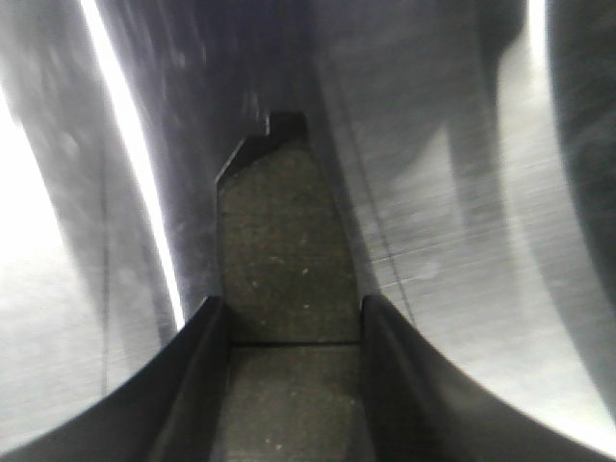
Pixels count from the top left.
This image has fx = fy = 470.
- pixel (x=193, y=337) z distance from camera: 9.5 cm
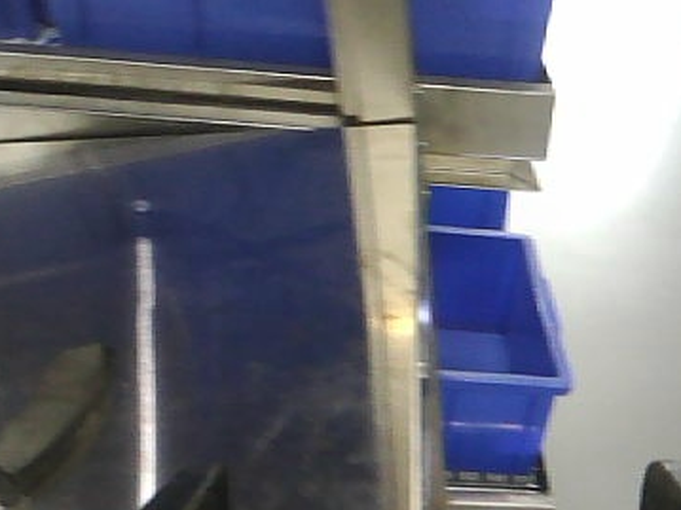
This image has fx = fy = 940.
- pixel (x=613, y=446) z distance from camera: 159.4 cm
